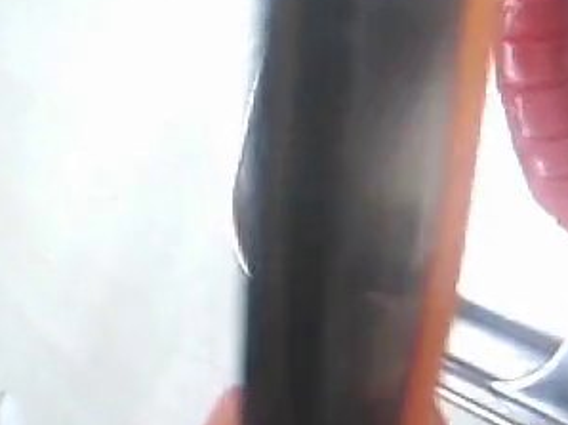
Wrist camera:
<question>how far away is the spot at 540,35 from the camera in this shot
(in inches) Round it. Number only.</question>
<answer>11</answer>
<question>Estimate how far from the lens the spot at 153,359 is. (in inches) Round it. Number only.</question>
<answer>18</answer>
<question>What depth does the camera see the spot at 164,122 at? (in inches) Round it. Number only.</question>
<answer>18</answer>
